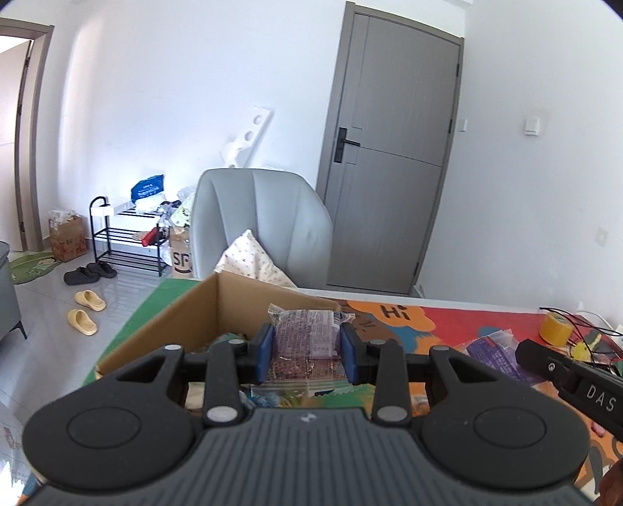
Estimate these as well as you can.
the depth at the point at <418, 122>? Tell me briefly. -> Maybe 1.64 m.
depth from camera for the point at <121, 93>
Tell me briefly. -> About 1.49 m from the camera.
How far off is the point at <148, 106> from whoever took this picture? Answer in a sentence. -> The camera is 1.56 m from the point at <148, 106>.
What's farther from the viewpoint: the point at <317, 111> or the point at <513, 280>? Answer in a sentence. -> The point at <317, 111> is deeper.
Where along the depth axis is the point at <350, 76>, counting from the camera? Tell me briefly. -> Maybe 1.53 m.
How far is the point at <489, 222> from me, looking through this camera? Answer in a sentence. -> It's about 1.25 m away.
